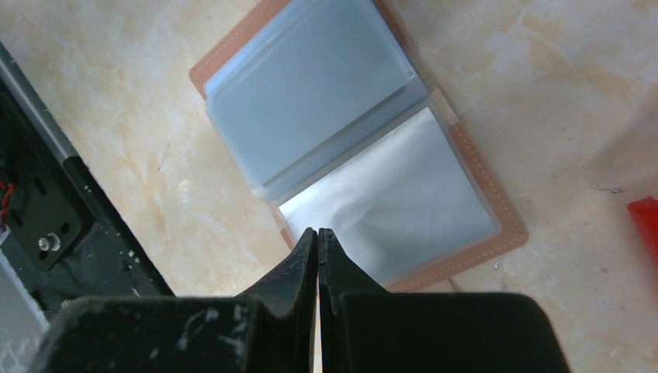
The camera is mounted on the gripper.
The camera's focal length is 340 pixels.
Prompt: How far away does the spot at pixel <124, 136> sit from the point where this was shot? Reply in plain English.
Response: I'd say 214 mm.

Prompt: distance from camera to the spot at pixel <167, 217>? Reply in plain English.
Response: Roughly 213 mm from the viewpoint.

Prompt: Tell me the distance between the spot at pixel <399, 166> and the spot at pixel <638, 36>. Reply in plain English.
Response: Somewhere around 98 mm.

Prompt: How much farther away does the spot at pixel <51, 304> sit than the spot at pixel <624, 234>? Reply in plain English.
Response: Roughly 125 mm.

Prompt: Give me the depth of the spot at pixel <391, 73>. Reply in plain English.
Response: The camera is 137 mm from the spot at pixel <391, 73>.

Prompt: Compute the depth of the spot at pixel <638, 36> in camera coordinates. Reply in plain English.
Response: About 121 mm.

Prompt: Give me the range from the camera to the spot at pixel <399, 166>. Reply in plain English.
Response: That's 154 mm.

